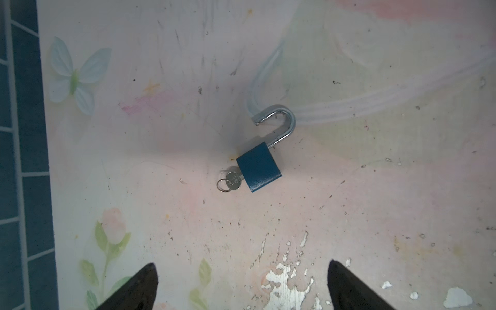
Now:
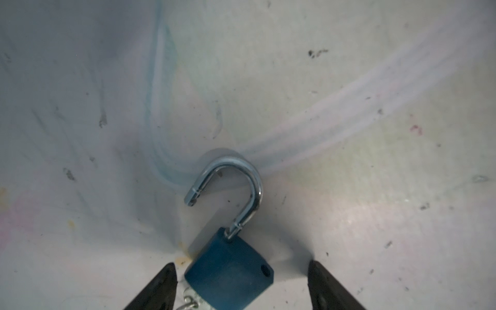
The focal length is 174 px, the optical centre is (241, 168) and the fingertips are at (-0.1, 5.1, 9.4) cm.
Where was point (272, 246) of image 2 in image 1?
[285, 164]
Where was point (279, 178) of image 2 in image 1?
[302, 129]
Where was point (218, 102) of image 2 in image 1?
[289, 85]
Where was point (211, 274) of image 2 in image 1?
[252, 159]
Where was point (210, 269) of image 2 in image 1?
[253, 156]
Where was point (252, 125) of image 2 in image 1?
[300, 100]
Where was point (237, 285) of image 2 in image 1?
[263, 169]
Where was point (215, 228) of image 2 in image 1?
[260, 143]
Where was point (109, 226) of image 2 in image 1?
[203, 124]
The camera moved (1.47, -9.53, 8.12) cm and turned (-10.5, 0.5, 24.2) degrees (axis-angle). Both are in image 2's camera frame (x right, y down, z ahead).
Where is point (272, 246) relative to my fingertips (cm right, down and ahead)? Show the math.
In image 1: (285, 164)
Lens distortion: small
With the camera's turn undone = (285, 164) rotated by (10.5, -0.5, -24.2) degrees = (272, 114)
Disparity in y = 114 - 246 = -132 px
Pixels from centre = 114 - 168 = -54 px
Depth = (focal length · move down - pixels from centre · move ahead) / disparity = (174 · (-9.53) - (-54) · 8.12) / (-132) = (-1658.22 - (-438.48)) / (-132) = -1219.74 / (-132) = 9.2 cm
Right of the camera ≈ 1.7 cm
Down from the camera ≈ 3.8 cm
Offset = (right, down, depth) - fingertips = (1.7, 3.8, 9.2) - (-0.1, 5.1, 9.4) = (1.8, -1.3, -0.2) cm
Between the fingers? maybe
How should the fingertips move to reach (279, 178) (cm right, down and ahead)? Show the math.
In image 1: (302, 129)
Lens distortion: small
With the camera's turn undone = (302, 129) rotated by (10.5, -0.5, -24.2) degrees = (275, 71)
Disparity in y = 71 - 178 = -107 px
Pixels from centre = 71 - 168 = -97 px
Depth = (focal length · move down - pixels from centre · move ahead) / disparity = (174 · (-9.53) - (-97) · 8.12) / (-107) = (-1658.22 - (-787.64)) / (-107) = -870.58 / (-107) = 8.1 cm
Right of the camera = (x - centre x) · depth / focal length = (279 - 241) · 8.1 / 174 = 1.8 cm
Down from the camera = (y - centre y) · depth / focal length = (178 - 168) · 8.1 / 174 = 0.5 cm
Offset = (right, down, depth) - fingertips = (1.8, 0.5, 8.1) - (-0.1, 5.1, 9.4) = (1.9, -4.6, -1.3) cm
Between the fingers? no
